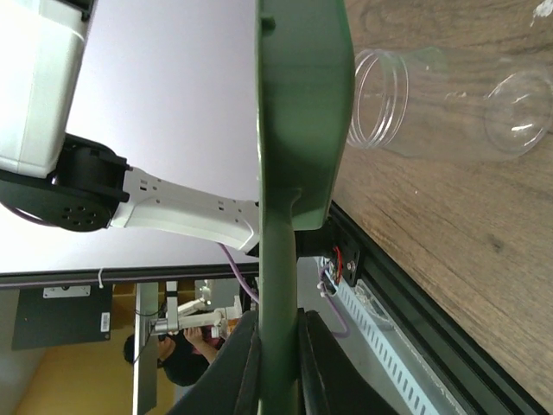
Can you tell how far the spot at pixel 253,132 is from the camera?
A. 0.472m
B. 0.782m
B
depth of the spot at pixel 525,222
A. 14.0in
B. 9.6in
B
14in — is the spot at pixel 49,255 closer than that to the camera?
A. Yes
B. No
B
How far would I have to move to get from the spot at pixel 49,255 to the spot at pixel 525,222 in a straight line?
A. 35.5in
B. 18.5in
A
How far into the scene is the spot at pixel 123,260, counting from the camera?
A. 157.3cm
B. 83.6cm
B
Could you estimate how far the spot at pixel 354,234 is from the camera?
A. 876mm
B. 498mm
B
